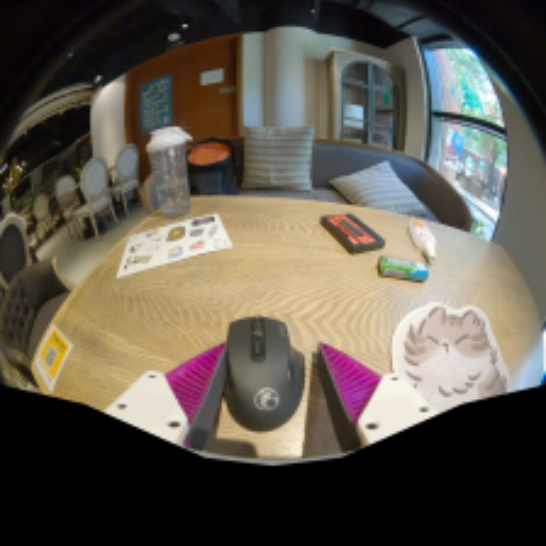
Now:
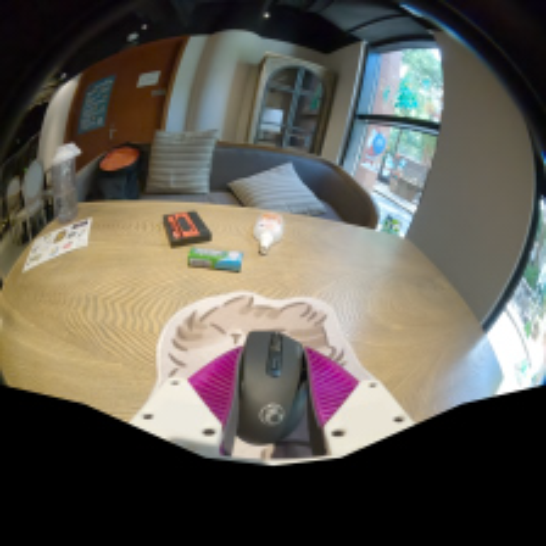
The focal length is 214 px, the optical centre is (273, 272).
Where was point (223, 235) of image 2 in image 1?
[389, 242]
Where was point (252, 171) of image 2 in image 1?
[352, 169]
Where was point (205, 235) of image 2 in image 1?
[380, 242]
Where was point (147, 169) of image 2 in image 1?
[243, 164]
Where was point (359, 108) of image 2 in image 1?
[433, 105]
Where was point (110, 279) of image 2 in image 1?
[298, 290]
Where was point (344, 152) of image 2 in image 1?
[427, 149]
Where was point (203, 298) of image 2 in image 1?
[410, 311]
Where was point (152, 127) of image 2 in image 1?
[229, 124]
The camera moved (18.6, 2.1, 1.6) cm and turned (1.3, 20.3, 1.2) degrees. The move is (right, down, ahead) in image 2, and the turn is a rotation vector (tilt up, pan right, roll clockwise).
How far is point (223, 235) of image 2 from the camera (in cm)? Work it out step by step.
Match in image 1: (389, 242)
Lens distortion: too large to triangulate
Depth by eye: about 41.9 cm
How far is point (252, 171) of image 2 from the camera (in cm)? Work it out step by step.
Match in image 1: (352, 169)
Lens distortion: too large to triangulate
Depth by eye: about 129.3 cm
